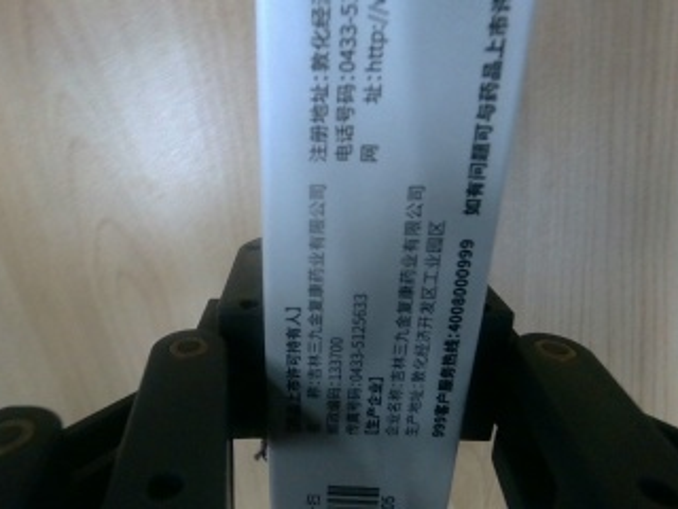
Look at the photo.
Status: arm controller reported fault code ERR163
Input: camera to the white printed carton at (x=386, y=213) distance pls
In cm, please. No need to be exact.
Output: Around 6 centimeters.
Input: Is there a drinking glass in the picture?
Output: No, there isn't one.
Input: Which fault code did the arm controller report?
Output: The arm controller reported ERR163.
Input: Is the spot at (x=113, y=289) less than 30 centimeters from the camera?
Output: Yes.
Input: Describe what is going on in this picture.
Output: A black gripper is closed around a white box covered in dark Chinese text, with part of a barcode showing near the bottom. Behind it is a light brown surface with a wood grain look.
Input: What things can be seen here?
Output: A white printed box, the black jaws of a gripper and a light wood-look surface.
